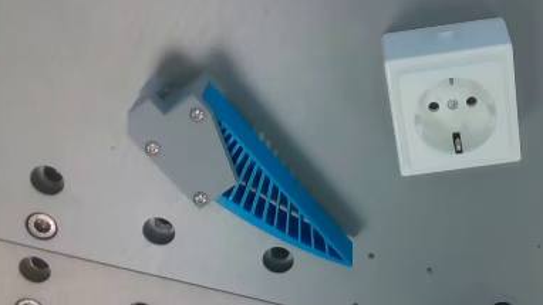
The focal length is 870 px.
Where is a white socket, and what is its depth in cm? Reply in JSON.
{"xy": [451, 75], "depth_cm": 40.6}
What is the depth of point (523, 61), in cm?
45.4
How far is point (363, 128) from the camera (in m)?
0.47
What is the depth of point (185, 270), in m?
0.51
